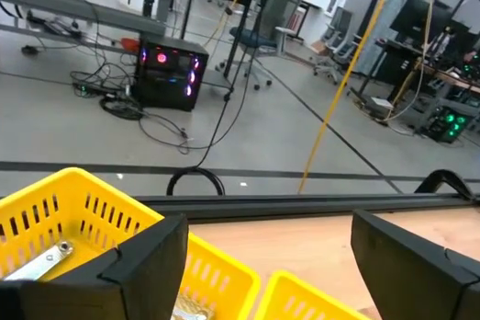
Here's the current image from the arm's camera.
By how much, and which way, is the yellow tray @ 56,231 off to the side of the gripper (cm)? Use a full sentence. To be in line with the yellow tray @ 56,231, the fingertips should slide 14.3 cm to the left.
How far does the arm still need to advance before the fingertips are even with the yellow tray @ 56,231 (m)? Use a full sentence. For the fingertips to be even with the yellow tray @ 56,231, the arm must advance 0.087 m.
